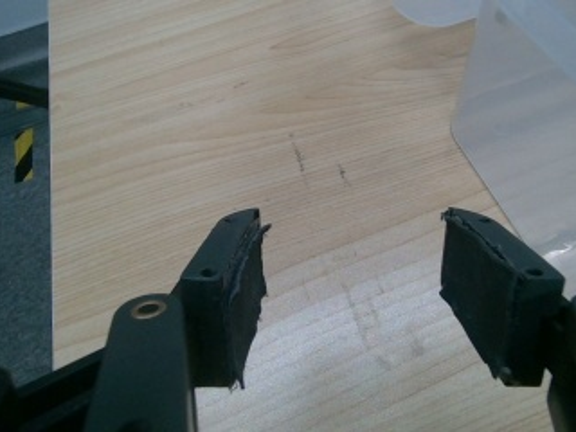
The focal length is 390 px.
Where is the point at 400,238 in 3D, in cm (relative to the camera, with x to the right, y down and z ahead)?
(5.8, 1.2, 19.9)

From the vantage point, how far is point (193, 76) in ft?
0.910

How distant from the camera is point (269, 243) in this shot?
0.687 feet

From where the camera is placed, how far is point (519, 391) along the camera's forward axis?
15.8cm

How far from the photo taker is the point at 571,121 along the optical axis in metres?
0.134

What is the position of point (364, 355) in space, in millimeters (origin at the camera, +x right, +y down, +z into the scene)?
(35, 64, 176)

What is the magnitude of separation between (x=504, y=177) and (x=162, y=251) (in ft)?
0.597

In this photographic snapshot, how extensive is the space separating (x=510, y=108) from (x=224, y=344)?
158 mm

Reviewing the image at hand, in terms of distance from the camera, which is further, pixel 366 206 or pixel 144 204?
pixel 144 204

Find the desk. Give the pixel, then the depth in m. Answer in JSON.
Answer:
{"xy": [202, 108], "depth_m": 0.262}

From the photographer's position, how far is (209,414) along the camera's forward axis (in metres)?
0.176

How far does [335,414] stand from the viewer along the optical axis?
0.548 ft

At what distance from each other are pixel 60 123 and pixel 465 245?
0.920 feet

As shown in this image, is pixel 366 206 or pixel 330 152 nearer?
pixel 366 206

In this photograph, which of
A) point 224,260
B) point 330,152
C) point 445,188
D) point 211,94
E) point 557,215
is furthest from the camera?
point 211,94

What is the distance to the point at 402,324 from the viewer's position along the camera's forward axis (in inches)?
7.04

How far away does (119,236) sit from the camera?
0.744 feet

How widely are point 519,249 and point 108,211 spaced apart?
0.220m
